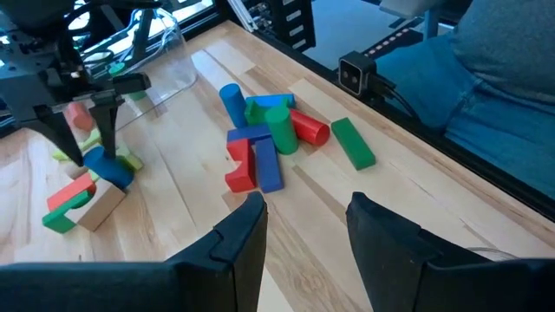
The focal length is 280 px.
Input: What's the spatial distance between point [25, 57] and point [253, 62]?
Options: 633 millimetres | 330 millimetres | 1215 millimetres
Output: 330 millimetres
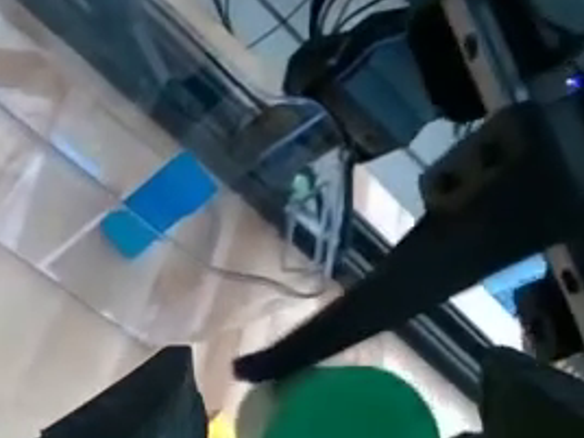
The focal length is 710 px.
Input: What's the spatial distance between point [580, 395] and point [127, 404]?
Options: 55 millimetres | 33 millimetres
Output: 55 millimetres
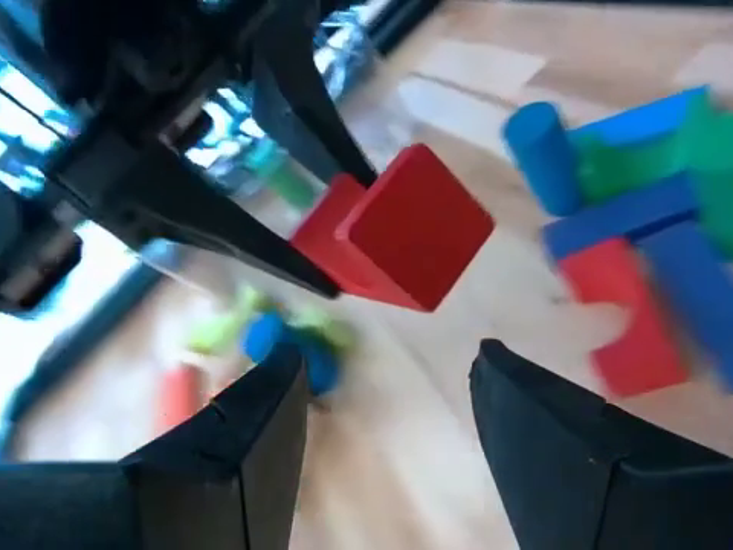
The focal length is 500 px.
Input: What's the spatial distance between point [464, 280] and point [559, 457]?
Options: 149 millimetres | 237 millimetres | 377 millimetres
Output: 237 millimetres
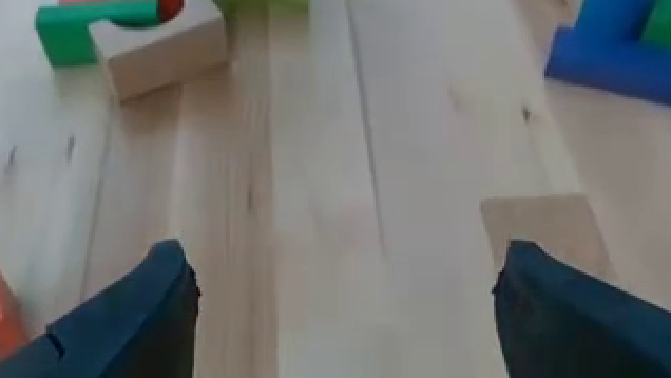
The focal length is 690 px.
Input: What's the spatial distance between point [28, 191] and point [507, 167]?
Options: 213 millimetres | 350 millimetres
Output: 213 millimetres
